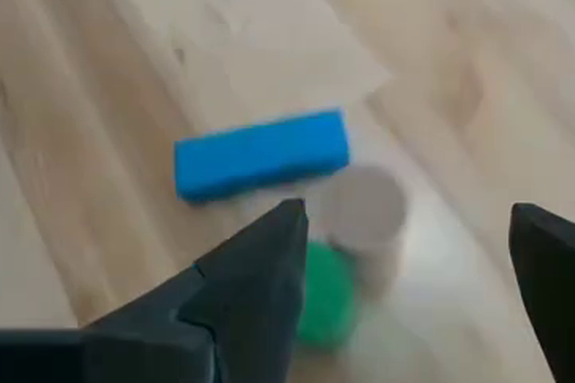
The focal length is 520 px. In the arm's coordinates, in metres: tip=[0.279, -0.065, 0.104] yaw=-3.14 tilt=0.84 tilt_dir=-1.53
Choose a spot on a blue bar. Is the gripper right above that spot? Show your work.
Blue bar: pixel (263, 152)
Where the gripper would land: (400, 308)
Offset right in the picture ≈ -0.059 m
Offset up in the picture ≈ 0.064 m
Picture right, in the arm's axes = (cos(yaw), sin(yaw)) = (cos(-3.14), sin(-3.14)) = (-1.000, -0.002)
Picture up, in the arm's axes = (-sin(yaw), cos(yaw)) = (0.002, -1.000)
Move = offset right × picture right + offset up × picture up = -0.059 × (-1.000, -0.002) + 0.064 × (0.002, -1.000) = (0.059, -0.064) m
Goal = tip + move = (0.279, -0.065) + (0.059, -0.064) = (0.338, -0.129) m
Distance to move = √(0.059² + (-0.064)²) = 0.087 m
Lined up (within 0.02 m)? 0.087 ≥ 0.02, so no
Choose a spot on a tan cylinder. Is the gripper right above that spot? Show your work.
Tan cylinder: pixel (365, 214)
Where the gripper would land: (400, 308)
Offset right in the picture ≈ -0.012 m
Offset up in the picture ≈ 0.021 m
Picture right, in the arm's axes = (cos(yaw), sin(yaw)) = (cos(-3.14), sin(-3.14)) = (-1.000, -0.002)
Picture up, in the arm's axes = (-sin(yaw), cos(yaw)) = (0.002, -1.000)
Move = offset right × picture right + offset up × picture up = -0.012 × (-1.000, -0.002) + 0.021 × (0.002, -1.000) = (0.012, -0.021) m
Goal = tip + move = (0.279, -0.065) + (0.012, -0.021) = (0.291, -0.086) m
Distance to move = √(0.012² + (-0.021)²) = 0.024 m
Lined up (within 0.02 m)? 0.024 ≥ 0.02, so no
